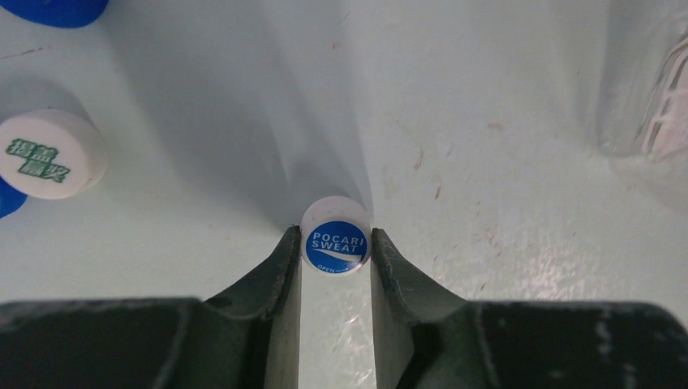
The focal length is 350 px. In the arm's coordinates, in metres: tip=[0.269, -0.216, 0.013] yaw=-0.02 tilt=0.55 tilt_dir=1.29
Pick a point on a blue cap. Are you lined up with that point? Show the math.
Blue cap: at (13, 198)
Going straight down, the gripper lands at: (340, 236)
Error right in the image ~ -0.120 m
Error up in the image ~ 0.023 m
Image right, in the arm's axes = (cos(yaw), sin(yaw)) = (cos(-0.02), sin(-0.02)) = (1.000, -0.020)
Image up, in the arm's axes = (-sin(yaw), cos(yaw)) = (0.020, 1.000)
Move = error right * image right + error up * image up = -0.120 * (1.000, -0.020) + 0.023 * (0.020, 1.000) = (-0.120, 0.025) m
New position = tip + move = (0.269, -0.216) + (-0.120, 0.025) = (0.149, -0.191) m
Distance to move = sqrt((-0.120)**2 + 0.025**2) = 0.123 m
Lined up (within 0.02 m)? 0.123 >= 0.02, so no
